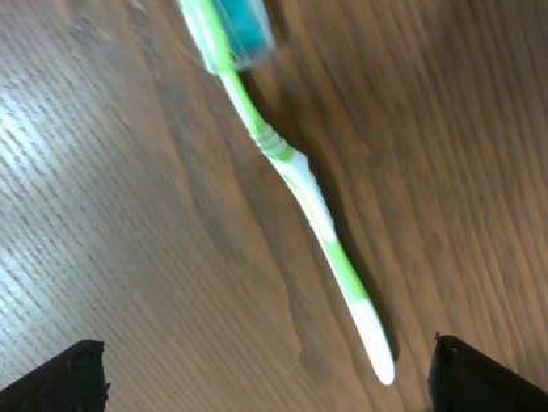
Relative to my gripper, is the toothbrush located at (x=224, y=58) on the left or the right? Left
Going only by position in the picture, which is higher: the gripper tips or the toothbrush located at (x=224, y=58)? The toothbrush located at (x=224, y=58)
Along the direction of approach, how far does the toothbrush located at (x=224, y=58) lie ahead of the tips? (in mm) 74 mm
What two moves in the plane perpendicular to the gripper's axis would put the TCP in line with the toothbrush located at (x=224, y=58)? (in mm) Left 11 mm; up 56 mm
